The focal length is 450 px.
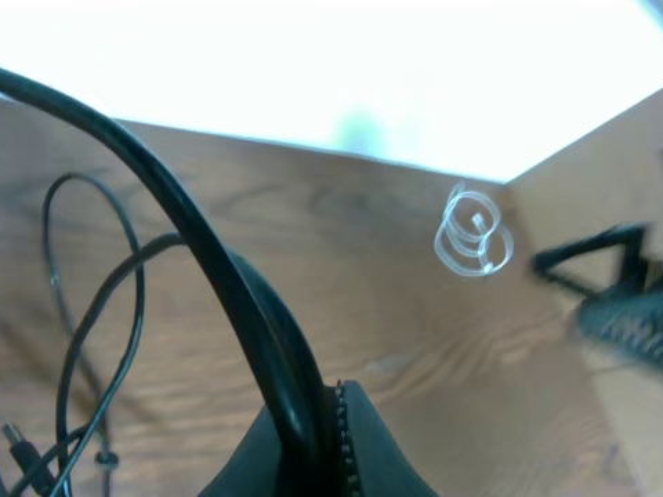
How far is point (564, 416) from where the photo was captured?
0.736 m

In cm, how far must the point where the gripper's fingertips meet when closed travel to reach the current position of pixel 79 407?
32.0

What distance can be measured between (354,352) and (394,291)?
0.122 metres

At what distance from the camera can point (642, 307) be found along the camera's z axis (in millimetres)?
224

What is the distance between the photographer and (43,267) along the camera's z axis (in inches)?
14.25

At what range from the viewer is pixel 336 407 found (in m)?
0.080

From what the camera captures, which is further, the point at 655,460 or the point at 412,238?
the point at 655,460

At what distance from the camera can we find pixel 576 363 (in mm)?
833

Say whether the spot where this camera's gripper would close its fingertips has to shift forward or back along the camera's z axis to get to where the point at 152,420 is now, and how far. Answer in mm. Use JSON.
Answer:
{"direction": "forward", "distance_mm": 271}

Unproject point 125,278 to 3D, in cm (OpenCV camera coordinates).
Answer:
(-18.3, 2.6, 39.0)

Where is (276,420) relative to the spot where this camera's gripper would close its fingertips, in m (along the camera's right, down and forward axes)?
(-0.005, -0.006, -0.023)

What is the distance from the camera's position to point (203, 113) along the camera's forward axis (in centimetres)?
50.1

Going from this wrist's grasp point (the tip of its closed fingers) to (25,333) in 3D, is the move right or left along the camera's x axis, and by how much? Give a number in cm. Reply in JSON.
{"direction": "left", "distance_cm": 23.2}

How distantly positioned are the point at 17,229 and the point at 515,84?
0.625m

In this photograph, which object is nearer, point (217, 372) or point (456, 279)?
point (217, 372)

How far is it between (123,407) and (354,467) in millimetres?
352

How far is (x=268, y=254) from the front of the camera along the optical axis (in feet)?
1.672

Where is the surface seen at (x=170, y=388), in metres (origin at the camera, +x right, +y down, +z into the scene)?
(-0.140, 0.122, 0.384)

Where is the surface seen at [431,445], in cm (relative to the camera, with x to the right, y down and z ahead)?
(12.0, 23.6, 53.9)

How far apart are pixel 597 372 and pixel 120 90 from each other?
905 mm

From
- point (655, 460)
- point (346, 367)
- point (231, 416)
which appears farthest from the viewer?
point (655, 460)

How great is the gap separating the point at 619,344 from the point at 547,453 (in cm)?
53.6

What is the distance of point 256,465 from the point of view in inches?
2.45

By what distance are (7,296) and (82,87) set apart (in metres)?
0.206

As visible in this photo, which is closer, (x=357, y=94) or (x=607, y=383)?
(x=357, y=94)

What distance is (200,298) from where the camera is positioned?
436 millimetres

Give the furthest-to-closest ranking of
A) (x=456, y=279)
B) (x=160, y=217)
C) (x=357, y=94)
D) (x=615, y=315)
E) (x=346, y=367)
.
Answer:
(x=456, y=279), (x=357, y=94), (x=346, y=367), (x=160, y=217), (x=615, y=315)
